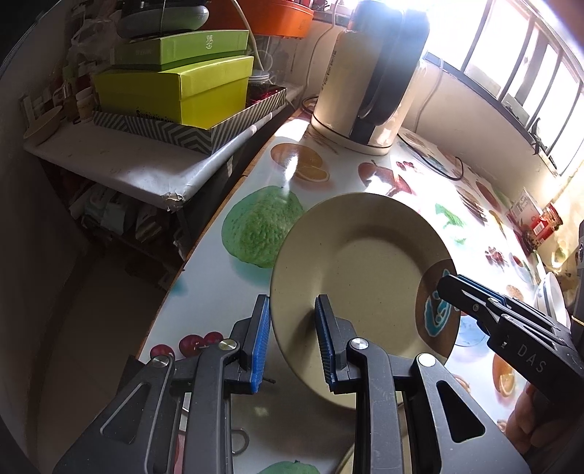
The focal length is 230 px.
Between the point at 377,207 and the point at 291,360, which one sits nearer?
the point at 291,360

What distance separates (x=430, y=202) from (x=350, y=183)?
0.13 metres

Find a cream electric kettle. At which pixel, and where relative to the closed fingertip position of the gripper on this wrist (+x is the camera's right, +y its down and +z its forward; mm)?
(369, 84), offset (99, -236, 85)

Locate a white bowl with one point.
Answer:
[551, 295]

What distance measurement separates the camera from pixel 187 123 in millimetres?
224

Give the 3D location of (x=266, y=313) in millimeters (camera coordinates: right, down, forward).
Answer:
(-11, 34, 106)

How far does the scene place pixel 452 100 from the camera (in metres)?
0.37

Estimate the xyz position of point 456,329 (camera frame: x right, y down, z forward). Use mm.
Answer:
(123, 63, 123)

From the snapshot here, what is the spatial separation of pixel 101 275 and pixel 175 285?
0.81 metres

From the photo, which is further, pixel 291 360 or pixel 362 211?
pixel 362 211

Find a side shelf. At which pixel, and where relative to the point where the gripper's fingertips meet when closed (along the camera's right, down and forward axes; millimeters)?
[120, 160], offset (-222, -144, 86)

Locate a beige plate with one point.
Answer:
(365, 266)

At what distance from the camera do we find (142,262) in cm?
69.5

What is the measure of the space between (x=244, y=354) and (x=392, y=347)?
101 millimetres

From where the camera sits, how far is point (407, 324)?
132 mm

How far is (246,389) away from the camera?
0.213 feet

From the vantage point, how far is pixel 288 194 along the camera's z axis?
0.720 feet

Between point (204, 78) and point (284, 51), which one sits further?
point (284, 51)

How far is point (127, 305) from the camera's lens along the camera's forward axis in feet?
1.99

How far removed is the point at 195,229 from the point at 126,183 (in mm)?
133

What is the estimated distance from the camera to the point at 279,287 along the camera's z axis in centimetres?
11.8
